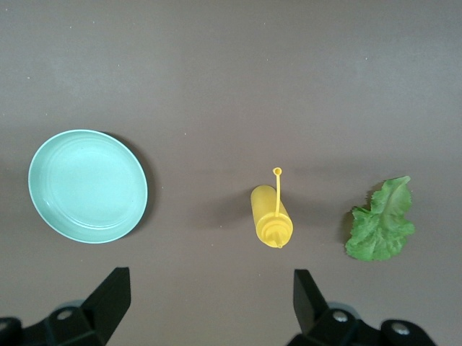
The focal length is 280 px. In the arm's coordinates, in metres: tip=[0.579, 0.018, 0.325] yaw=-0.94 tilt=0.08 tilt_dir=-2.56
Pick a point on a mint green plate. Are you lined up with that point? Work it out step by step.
Mint green plate: at (89, 185)
Spot straight below the gripper: (225, 172)
Offset right in the picture ≈ -0.238 m
Offset up in the picture ≈ -0.021 m
Picture right, in the arm's axes = (cos(yaw), sin(yaw)) = (cos(-0.94), sin(-0.94)) = (0.590, -0.808)
Picture up, in the arm's axes = (-sin(yaw), cos(yaw)) = (0.808, 0.590)
Move = offset right × picture right + offset up × picture up = -0.238 × (0.590, -0.808) + (-0.021) × (0.808, 0.590) = (-0.157, 0.180) m
Goal = tip + move = (0.579, 0.018) + (-0.157, 0.180) = (0.422, 0.198) m
Distance to move = √((-0.157)² + 0.180²) = 0.239 m
Lined up (within 0.02 m)? 0.239 ≥ 0.02, so no
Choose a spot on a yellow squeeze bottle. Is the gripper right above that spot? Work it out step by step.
Yellow squeeze bottle: at (273, 223)
Spot straight below the gripper: (225, 172)
Offset right in the picture ≈ 0.062 m
Offset up in the picture ≈ -0.038 m
Picture right, in the arm's axes = (cos(yaw), sin(yaw)) = (cos(-0.94), sin(-0.94)) = (0.590, -0.808)
Picture up, in the arm's axes = (-sin(yaw), cos(yaw)) = (0.808, 0.590)
Move = offset right × picture right + offset up × picture up = 0.062 × (0.590, -0.808) + (-0.038) × (0.808, 0.590) = (0.006, -0.073) m
Goal = tip + move = (0.579, 0.018) + (0.006, -0.073) = (0.585, -0.055) m
Distance to move = √(0.006² + (-0.073)²) = 0.073 m
Lined up (within 0.02 m)? 0.073 ≥ 0.02, so no
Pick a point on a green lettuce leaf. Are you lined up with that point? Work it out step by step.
Green lettuce leaf: at (380, 230)
Spot straight below the gripper: (225, 172)
Offset right in the picture ≈ 0.279 m
Offset up in the picture ≈ -0.107 m
Picture right, in the arm's axes = (cos(yaw), sin(yaw)) = (cos(-0.94), sin(-0.94)) = (0.590, -0.808)
Picture up, in the arm's axes = (-sin(yaw), cos(yaw)) = (0.808, 0.590)
Move = offset right × picture right + offset up × picture up = 0.279 × (0.590, -0.808) + (-0.107) × (0.808, 0.590) = (0.078, -0.289) m
Goal = tip + move = (0.579, 0.018) + (0.078, -0.289) = (0.657, -0.271) m
Distance to move = √(0.078² + (-0.289)²) = 0.299 m
Lined up (within 0.02 m)? 0.299 ≥ 0.02, so no
